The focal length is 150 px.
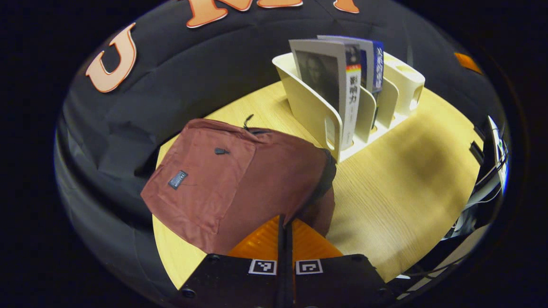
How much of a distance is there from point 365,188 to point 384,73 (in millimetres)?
314

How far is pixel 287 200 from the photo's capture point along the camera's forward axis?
0.764ft

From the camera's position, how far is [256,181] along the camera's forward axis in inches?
10.67

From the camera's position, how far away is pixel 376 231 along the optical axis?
0.625 ft

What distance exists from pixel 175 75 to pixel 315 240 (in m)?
0.56

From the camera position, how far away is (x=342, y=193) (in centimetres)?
25.5

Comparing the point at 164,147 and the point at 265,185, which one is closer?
the point at 265,185

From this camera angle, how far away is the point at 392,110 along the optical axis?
0.23 metres

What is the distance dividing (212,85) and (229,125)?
256 mm

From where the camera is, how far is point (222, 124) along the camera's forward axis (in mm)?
337

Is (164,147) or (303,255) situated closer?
(303,255)

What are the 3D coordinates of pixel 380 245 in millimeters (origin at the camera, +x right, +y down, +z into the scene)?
(190, 185, 171)

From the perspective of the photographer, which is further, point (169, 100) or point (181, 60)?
point (169, 100)

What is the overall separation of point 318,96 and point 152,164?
0.70 metres

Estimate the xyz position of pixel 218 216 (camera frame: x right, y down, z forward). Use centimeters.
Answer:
(-10.7, 13.3, 25.2)

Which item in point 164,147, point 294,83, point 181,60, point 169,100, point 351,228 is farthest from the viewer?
point 164,147

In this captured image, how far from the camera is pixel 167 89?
37.0 centimetres

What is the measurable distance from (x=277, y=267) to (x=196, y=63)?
54.8 cm

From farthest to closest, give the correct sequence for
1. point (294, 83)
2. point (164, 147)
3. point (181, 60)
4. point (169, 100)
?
1. point (164, 147)
2. point (169, 100)
3. point (181, 60)
4. point (294, 83)

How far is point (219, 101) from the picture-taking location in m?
0.52

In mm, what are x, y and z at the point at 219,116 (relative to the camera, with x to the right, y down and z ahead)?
(-206, -159, 528)

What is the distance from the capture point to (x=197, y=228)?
236 millimetres

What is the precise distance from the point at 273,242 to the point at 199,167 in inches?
11.00
